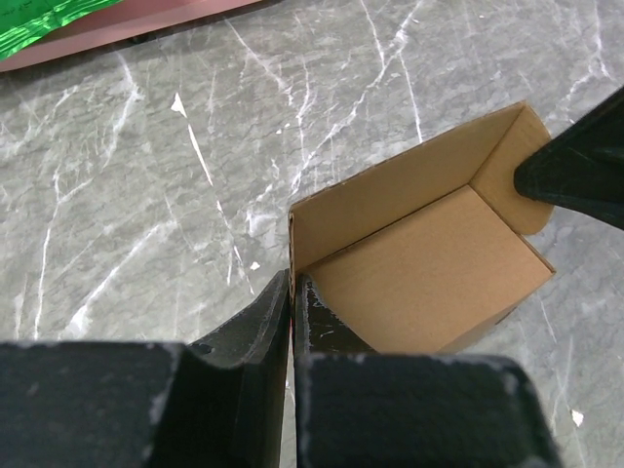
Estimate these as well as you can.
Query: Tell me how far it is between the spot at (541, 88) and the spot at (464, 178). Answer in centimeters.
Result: 27.6 cm.
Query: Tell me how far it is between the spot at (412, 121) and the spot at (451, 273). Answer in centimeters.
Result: 21.3 cm.
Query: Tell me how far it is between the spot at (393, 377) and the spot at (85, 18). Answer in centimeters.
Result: 39.0 cm.
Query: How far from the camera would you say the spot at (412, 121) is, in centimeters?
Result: 34.4 cm.
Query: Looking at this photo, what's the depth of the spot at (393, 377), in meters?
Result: 0.033 m.
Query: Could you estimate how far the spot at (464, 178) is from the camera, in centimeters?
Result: 18.2 cm.
